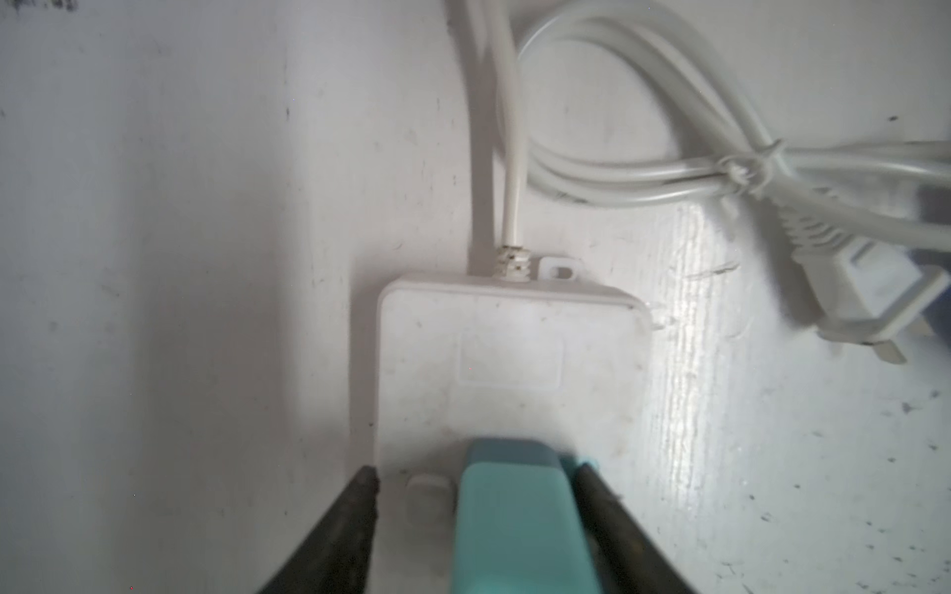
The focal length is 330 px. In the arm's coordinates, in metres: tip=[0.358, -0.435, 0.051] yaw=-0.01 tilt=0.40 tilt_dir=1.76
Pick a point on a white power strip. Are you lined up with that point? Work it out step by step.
White power strip: at (509, 329)
Spot straight below the gripper: (470, 482)
Error right in the image ≈ 0.011 m
Error up in the image ≈ 0.040 m
Image right, in the arm's axes = (cos(yaw), sin(yaw)) = (cos(-0.01), sin(-0.01)) = (1.000, -0.010)
Image up, in the arm's axes = (-sin(yaw), cos(yaw)) = (0.010, 1.000)
Move = error right × image right + error up × image up = 0.011 × (1.000, -0.010) + 0.040 × (0.010, 1.000) = (0.011, 0.040) m
New position = tip + move = (0.358, -0.435) + (0.011, 0.040) = (0.369, -0.395) m
Distance to move = √(0.011² + 0.040²) = 0.041 m
Lined up (within 0.02 m)? 0.041 ≥ 0.02, so no
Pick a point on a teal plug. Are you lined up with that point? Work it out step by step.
Teal plug: at (515, 515)
Spot straight below the gripper: (470, 482)
Error right in the image ≈ 0.011 m
Error up in the image ≈ 0.008 m, ignoring height (the point only appears below the landing spot because of the viewpoint)
Image right, in the arm's axes = (cos(yaw), sin(yaw)) = (cos(-0.01), sin(-0.01)) = (1.000, -0.010)
Image up, in the arm's axes = (-sin(yaw), cos(yaw)) = (0.010, 1.000)
Move = error right × image right + error up × image up = 0.011 × (1.000, -0.010) + 0.008 × (0.010, 1.000) = (0.011, 0.008) m
New position = tip + move = (0.358, -0.435) + (0.011, 0.008) = (0.369, -0.427) m
Distance to move = √(0.011² + 0.008²) = 0.014 m
Lined up (within 0.02 m)? 0.014 < 0.02, so yes
